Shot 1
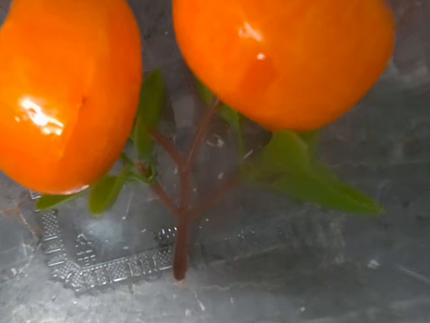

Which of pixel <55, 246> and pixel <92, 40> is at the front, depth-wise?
pixel <92, 40>
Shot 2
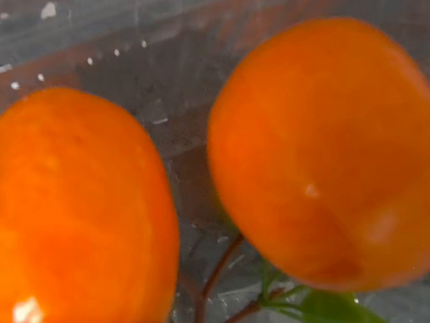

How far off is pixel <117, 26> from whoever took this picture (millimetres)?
114 millimeters
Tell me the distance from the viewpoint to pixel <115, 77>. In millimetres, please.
114 millimeters
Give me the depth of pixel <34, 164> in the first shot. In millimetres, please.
84 millimeters
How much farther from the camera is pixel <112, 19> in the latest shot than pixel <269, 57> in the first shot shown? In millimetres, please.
21 millimeters
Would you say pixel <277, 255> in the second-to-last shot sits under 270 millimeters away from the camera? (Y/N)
Y
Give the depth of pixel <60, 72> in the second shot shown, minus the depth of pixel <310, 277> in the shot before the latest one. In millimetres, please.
-36 millimeters
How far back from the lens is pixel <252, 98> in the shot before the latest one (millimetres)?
100 millimeters
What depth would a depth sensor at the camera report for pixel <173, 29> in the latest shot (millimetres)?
119 millimeters
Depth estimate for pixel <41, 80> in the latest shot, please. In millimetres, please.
107 millimeters
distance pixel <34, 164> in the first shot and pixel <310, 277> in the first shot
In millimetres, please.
120 millimeters
